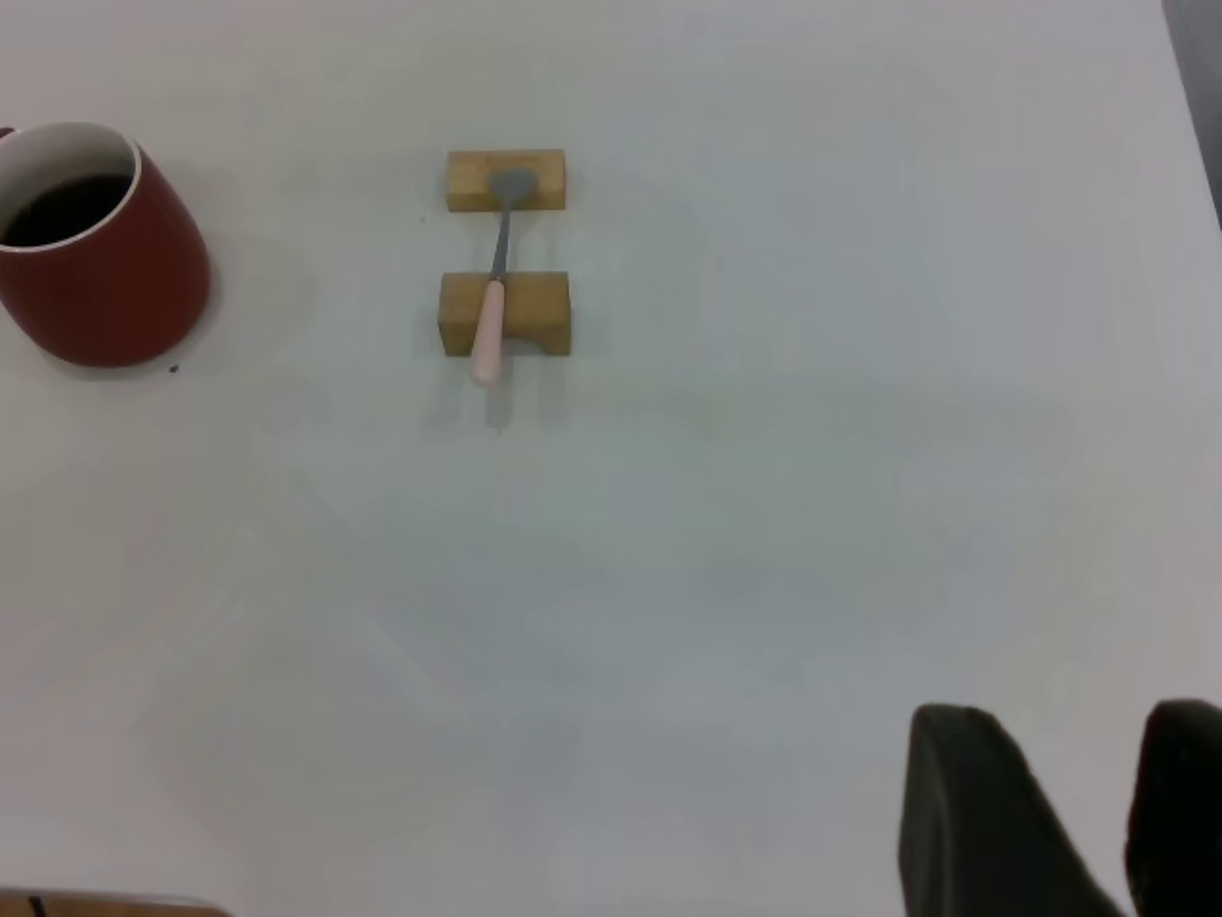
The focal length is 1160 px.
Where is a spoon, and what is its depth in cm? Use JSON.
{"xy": [510, 186], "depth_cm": 58.7}
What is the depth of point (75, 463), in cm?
53.2
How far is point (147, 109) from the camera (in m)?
0.636
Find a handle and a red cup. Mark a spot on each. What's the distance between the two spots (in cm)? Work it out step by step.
Handle: at (485, 354), depth ≈ 52.4 cm
Red cup: at (111, 295), depth ≈ 51.8 cm
Gap across the image ≈ 16.6 cm
Depth gap = 52.4 − 51.8 = 0.6 cm
Straight-line distance = √(gap across the image² + depth gap²) = √(16.6² + 0.6²) = 16.6 cm
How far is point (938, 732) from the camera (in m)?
0.115
